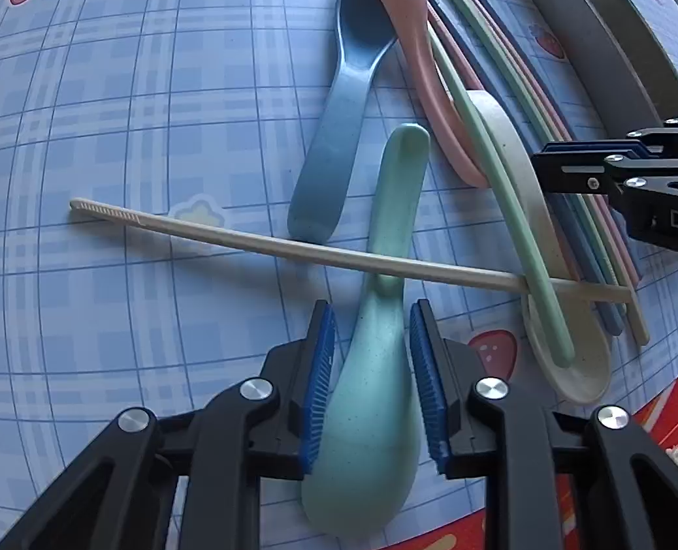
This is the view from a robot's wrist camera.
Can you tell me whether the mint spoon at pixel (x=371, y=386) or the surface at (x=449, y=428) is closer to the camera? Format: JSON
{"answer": "surface at (x=449, y=428)"}
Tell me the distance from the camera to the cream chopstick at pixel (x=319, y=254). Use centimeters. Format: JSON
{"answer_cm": 12.6}
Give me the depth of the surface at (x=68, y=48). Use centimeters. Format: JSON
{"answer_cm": 12.7}
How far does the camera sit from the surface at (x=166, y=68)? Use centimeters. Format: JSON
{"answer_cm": 13.8}
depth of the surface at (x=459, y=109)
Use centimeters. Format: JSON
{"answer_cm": 15.3}
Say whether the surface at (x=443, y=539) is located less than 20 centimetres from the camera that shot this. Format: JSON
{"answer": true}
